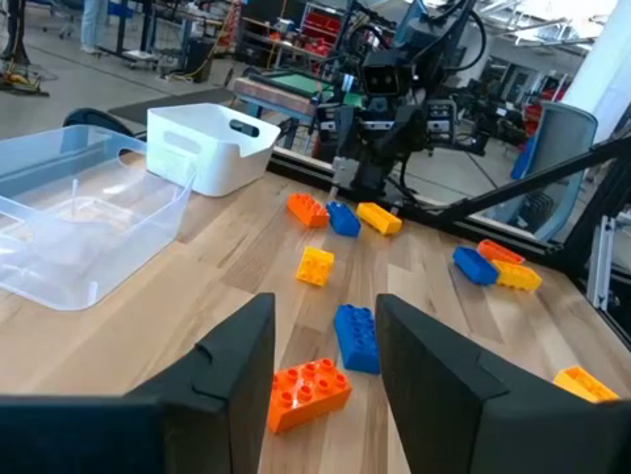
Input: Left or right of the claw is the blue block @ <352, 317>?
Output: Confirmed: right.
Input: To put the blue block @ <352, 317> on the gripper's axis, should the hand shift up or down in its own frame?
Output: In the tool frame, pointing straight at the blue block @ <352, 317> requires the gripper to move down.
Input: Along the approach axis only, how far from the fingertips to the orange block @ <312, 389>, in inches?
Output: Still 5.4 in.
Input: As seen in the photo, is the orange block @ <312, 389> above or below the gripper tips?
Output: In the photo, the orange block @ <312, 389> is below the gripper tips.
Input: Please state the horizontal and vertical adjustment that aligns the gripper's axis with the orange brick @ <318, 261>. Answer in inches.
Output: Shift 0.6 in to the right and 4.6 in down.
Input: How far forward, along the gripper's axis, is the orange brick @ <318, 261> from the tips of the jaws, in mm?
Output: Approximately 314 mm.
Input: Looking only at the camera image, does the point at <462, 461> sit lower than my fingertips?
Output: Yes.
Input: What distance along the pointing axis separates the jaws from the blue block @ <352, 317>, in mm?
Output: 234 mm in the pointing direction.
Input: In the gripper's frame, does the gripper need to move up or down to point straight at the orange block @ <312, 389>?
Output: The gripper should go down.
